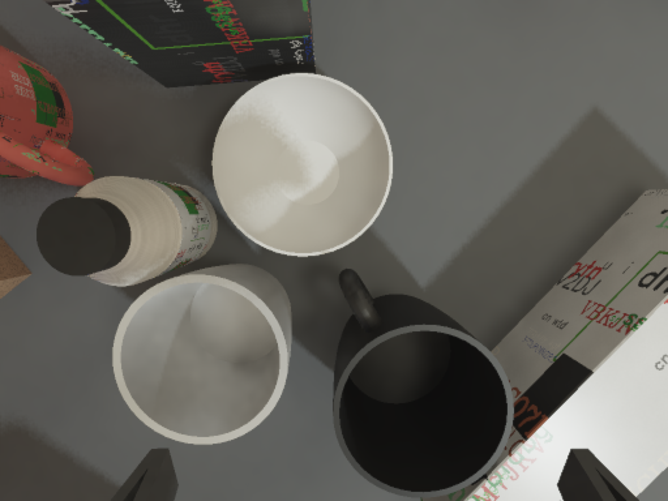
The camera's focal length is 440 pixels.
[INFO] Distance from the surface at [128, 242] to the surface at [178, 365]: 9 cm
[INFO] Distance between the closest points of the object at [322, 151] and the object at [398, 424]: 1 cm
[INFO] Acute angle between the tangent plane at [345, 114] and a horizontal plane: 60°
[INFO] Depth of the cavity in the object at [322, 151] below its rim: 4 cm
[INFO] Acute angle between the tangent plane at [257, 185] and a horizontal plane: 51°
